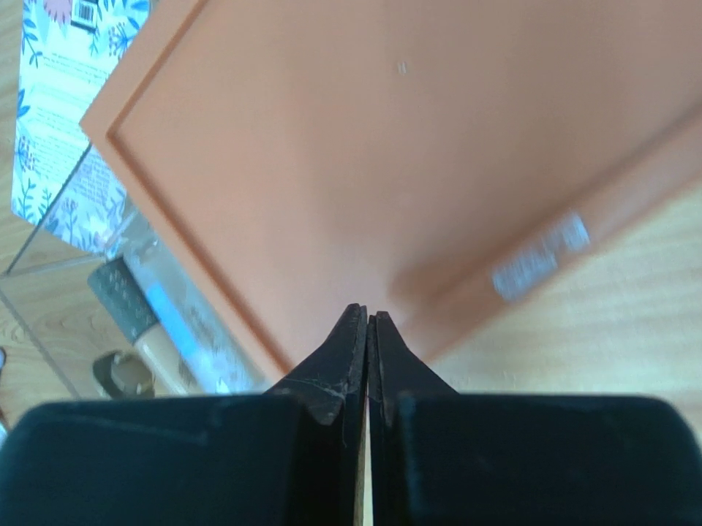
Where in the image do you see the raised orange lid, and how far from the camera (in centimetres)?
x=405, y=142, 15cm
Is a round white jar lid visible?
no
